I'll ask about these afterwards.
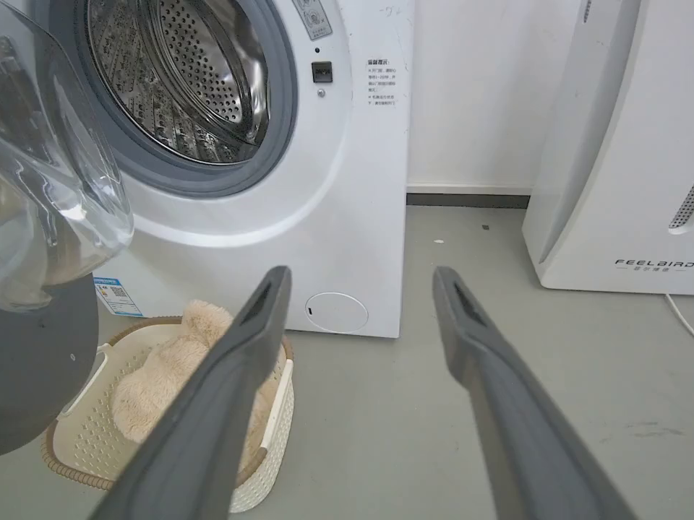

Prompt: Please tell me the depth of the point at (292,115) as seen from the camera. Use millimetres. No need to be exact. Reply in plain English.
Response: The point at (292,115) appears at a camera distance of 435mm.

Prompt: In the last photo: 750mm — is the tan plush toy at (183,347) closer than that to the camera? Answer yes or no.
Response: yes

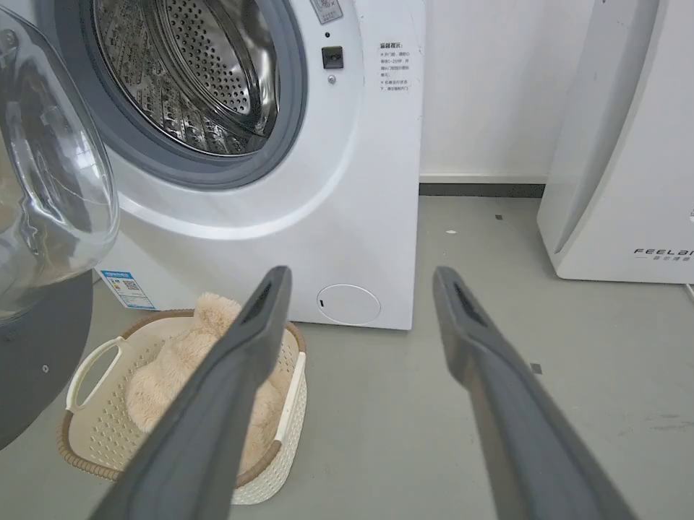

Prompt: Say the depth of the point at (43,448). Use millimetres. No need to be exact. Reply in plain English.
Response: Looking through the camera, the point at (43,448) is about 582mm away.

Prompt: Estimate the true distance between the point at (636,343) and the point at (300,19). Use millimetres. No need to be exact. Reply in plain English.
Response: The segment joining the point at (636,343) and the point at (300,19) has a length of 736mm.

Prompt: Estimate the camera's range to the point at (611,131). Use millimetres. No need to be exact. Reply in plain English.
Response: From where the picture was taken, the point at (611,131) is about 540mm away.

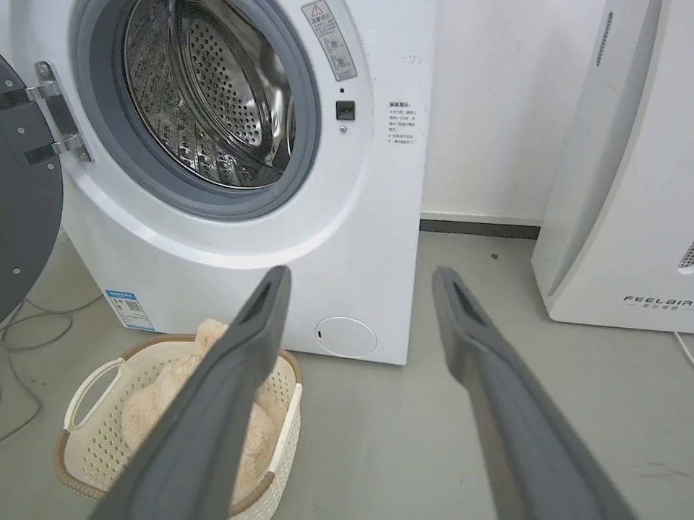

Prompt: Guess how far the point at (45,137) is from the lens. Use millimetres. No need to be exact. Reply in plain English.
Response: The camera sees the point at (45,137) at a depth of 482mm.

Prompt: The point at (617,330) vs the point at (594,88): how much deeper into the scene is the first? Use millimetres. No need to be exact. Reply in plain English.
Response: The additional distance from the camera to the point at (617,330), beyond the point at (594,88), is 148mm.

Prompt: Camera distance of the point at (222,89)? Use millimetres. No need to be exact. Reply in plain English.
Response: The depth of the point at (222,89) is 771mm.

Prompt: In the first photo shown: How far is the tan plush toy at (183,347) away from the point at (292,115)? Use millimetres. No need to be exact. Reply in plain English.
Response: The direct distance between the tan plush toy at (183,347) and the point at (292,115) works out to 359mm.

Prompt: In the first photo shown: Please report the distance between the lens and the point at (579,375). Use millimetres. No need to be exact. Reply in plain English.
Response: The point at (579,375) has a depth from the camera of 601mm.

